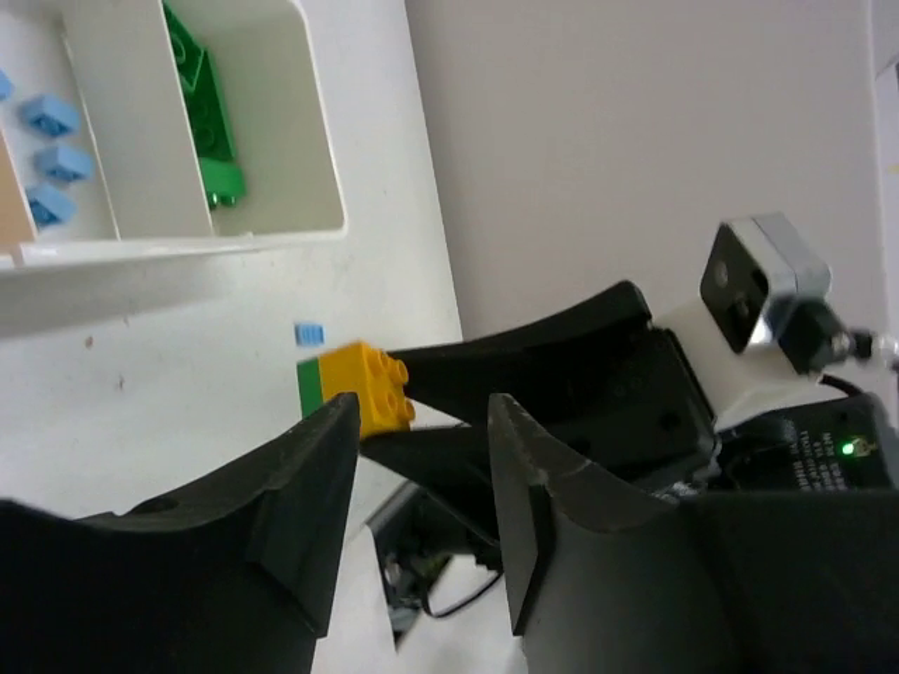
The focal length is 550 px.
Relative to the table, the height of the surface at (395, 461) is 16.4 centimeters.
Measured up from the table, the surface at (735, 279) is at 29.5 centimeters.
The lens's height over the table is 26.3 centimeters.
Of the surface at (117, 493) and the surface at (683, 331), the surface at (683, 331) is higher.
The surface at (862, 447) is 33.8 centimeters above the table.
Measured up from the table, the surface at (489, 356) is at 19.5 centimeters.
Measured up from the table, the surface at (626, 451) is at 24.8 centimeters.
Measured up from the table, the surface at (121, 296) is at 0.0 centimeters.
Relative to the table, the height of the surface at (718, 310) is 28.8 centimeters.
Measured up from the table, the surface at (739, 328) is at 29.4 centimeters.
